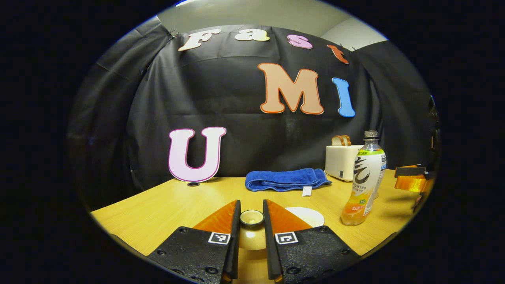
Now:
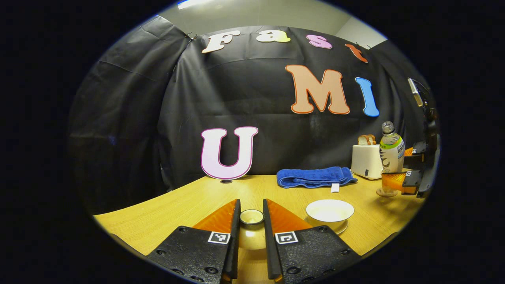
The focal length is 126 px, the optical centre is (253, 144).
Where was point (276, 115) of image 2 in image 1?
[246, 115]
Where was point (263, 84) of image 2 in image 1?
[234, 82]
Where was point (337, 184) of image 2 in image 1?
[309, 187]
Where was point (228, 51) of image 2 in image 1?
[203, 49]
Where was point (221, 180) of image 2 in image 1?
[188, 183]
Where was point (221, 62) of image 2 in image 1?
[195, 60]
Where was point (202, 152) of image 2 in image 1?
[169, 153]
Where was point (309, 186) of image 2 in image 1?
[279, 190]
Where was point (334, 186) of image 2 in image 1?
[306, 189]
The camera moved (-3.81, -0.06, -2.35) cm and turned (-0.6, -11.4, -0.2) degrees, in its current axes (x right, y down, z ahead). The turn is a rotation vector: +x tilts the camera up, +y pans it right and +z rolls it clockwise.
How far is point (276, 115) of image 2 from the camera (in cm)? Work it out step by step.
Same point in image 1: (246, 115)
Lens distortion: too large to triangulate
Estimated depth ≈ 62.5 cm
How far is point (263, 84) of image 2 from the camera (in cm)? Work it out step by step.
Same point in image 1: (234, 82)
Lens distortion: too large to triangulate
Estimated depth ≈ 61.4 cm
